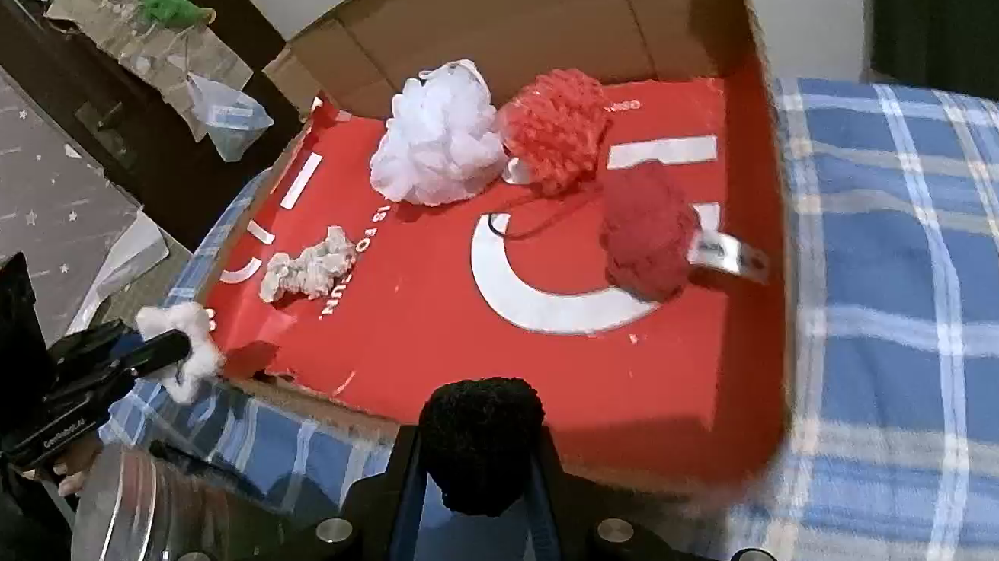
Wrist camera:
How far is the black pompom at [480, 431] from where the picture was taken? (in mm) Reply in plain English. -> The distance between the lens and the black pompom at [480, 431] is 104 mm.
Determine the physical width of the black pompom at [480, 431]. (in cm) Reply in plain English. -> The black pompom at [480, 431] has a width of 2.7 cm.
